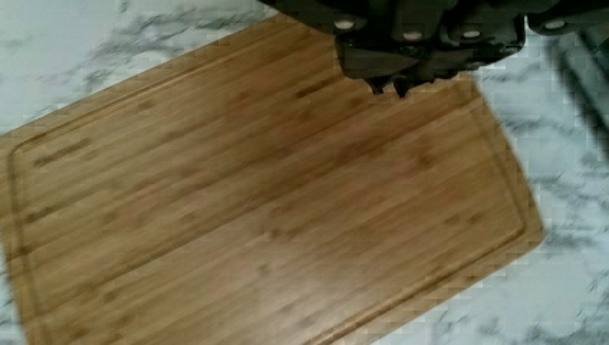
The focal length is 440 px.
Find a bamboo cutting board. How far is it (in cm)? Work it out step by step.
Position in the image: (246, 204)
Edges: (20, 307), (487, 109)
Apparent span = √((487 - 20)² + (307 - 109)²) = 507 px
True span ≈ 42.5 cm
Depth = focal length × true span / apparent span = 440 × 42.5 / 507 = 36.9 cm
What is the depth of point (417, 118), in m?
0.399
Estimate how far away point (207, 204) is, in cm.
37.3
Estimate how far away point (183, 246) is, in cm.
36.3
